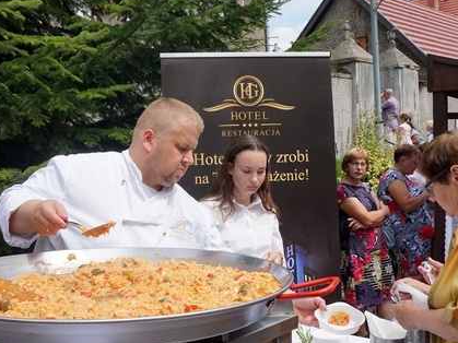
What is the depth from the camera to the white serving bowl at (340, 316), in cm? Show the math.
Opposite edges: (316, 317), (365, 317)
True size across the view: about 20.4 cm
Apparent size = 365 - 316 = 49 px
Focal length: about 550 px
Depth = focal length * true size / apparent size = 550 * 20.4 / 49 = 229.0 cm
